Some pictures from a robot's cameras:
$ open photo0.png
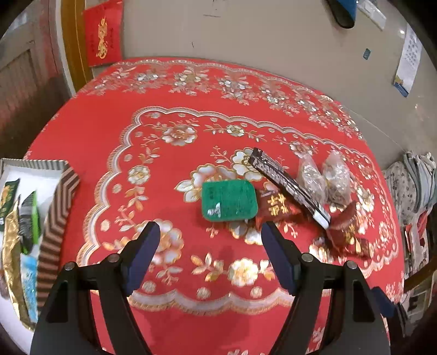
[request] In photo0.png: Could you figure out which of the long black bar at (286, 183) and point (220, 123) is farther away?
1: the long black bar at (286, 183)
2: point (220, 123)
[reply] 2: point (220, 123)
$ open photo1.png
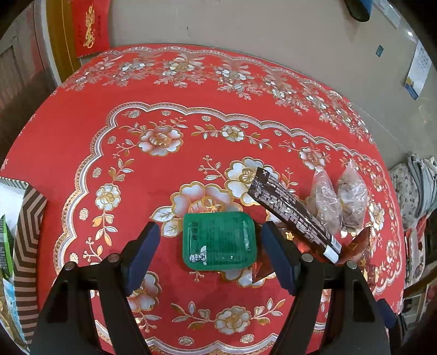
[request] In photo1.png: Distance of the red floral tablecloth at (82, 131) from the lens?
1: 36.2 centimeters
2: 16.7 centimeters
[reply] 2: 16.7 centimeters
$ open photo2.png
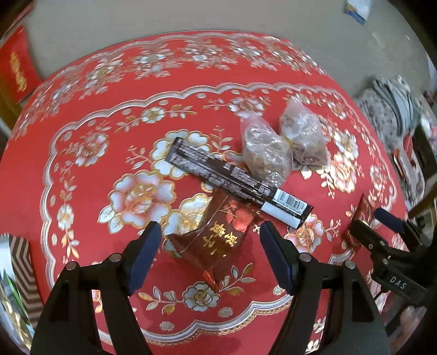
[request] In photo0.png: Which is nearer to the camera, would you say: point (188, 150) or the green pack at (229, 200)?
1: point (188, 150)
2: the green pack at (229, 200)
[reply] 2: the green pack at (229, 200)
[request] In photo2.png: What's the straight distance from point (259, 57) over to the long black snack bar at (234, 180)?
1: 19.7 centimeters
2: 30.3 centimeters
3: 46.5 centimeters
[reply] 2: 30.3 centimeters
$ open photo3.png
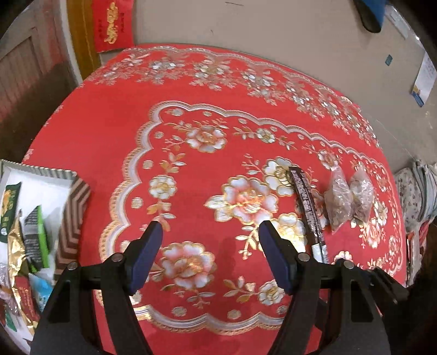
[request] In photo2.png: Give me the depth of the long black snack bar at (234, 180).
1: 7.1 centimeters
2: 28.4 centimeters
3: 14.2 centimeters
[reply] 3: 14.2 centimeters
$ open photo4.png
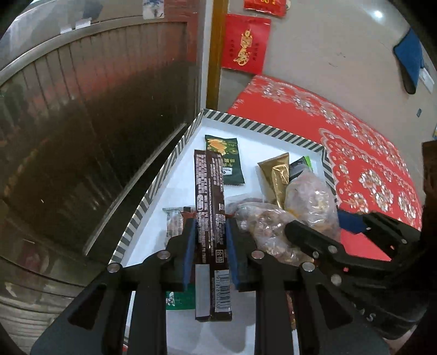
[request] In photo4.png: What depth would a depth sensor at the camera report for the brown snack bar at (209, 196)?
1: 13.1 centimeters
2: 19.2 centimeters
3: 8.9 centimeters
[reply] 1: 13.1 centimeters
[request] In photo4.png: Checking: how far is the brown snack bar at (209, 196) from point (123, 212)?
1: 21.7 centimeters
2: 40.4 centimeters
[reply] 2: 40.4 centimeters
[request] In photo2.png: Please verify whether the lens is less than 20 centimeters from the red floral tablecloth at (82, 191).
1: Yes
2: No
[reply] 1: Yes
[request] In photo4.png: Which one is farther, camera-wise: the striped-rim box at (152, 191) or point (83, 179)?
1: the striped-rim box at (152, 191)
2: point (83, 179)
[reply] 2: point (83, 179)
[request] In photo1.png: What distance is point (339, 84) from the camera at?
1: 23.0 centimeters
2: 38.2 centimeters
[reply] 2: 38.2 centimeters
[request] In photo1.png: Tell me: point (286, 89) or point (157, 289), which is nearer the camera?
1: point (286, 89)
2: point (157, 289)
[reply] 2: point (157, 289)
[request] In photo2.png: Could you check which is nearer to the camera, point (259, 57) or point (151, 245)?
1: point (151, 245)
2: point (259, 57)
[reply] 1: point (151, 245)
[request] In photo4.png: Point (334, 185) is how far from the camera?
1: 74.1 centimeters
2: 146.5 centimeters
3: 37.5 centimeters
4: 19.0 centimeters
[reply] 4: 19.0 centimeters
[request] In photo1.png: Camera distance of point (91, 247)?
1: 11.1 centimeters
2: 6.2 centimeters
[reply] 1: 11.1 centimeters
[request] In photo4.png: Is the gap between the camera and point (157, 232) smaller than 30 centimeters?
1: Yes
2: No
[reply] 1: Yes
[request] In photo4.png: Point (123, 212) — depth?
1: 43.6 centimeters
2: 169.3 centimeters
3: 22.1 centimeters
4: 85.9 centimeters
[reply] 1: 43.6 centimeters
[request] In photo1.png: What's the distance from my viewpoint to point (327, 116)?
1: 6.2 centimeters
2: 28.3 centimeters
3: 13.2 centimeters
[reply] 2: 28.3 centimeters
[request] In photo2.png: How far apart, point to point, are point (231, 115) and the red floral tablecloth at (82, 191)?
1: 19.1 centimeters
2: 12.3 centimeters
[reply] 1: 19.1 centimeters
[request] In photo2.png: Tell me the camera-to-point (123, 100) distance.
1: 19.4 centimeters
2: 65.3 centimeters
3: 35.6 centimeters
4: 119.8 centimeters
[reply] 1: 19.4 centimeters
